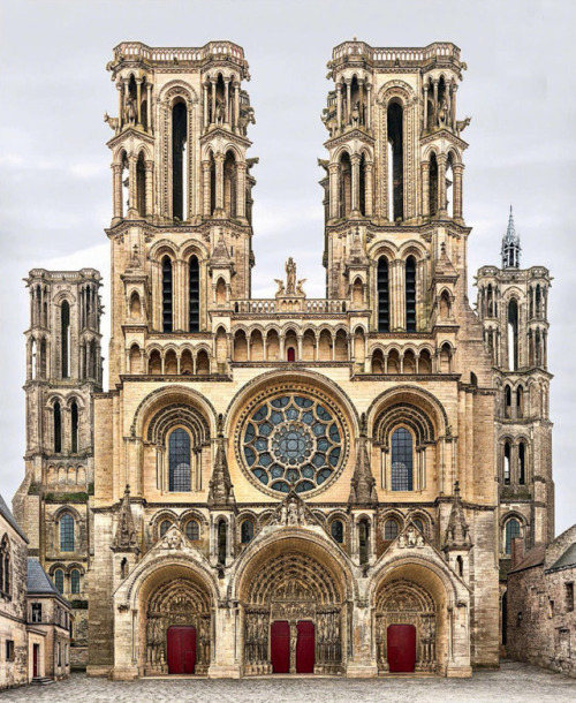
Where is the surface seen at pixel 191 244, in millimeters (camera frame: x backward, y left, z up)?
(-65750, 5084, 5632)

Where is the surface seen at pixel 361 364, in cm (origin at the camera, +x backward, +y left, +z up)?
(-6234, -367, -66)

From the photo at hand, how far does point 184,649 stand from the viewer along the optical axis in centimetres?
5944

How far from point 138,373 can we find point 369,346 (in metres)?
11.6

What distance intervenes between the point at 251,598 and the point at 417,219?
71.6 ft

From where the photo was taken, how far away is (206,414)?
2420 inches

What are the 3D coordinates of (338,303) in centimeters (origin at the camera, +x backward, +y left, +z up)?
(-6366, -256, 245)

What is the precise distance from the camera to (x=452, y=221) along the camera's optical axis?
65500 millimetres

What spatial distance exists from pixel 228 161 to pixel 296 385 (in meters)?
13.6

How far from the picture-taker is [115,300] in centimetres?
6500

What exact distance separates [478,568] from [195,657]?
568 inches

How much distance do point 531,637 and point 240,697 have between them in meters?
25.3

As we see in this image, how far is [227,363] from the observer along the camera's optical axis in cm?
6194

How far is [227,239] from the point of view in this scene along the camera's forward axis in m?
65.6

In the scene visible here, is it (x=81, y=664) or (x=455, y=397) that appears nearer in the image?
(x=455, y=397)

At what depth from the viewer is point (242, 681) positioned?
54.9m

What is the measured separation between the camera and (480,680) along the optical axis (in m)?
54.8

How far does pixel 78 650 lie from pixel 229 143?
110 feet

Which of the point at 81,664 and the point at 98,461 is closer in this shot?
the point at 98,461

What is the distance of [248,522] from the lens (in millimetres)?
61094
